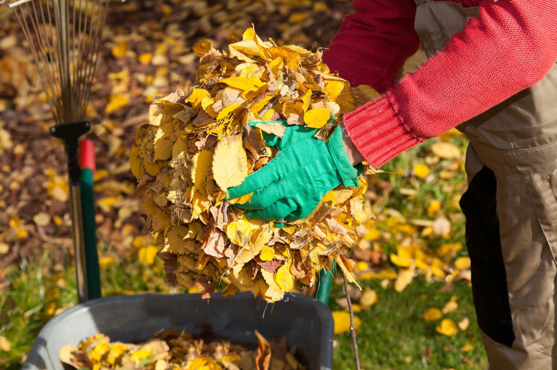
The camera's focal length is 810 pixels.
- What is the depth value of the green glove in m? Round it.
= 1.4
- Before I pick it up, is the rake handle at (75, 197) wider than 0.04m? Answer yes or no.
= No.
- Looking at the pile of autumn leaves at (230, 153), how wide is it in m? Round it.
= 0.4
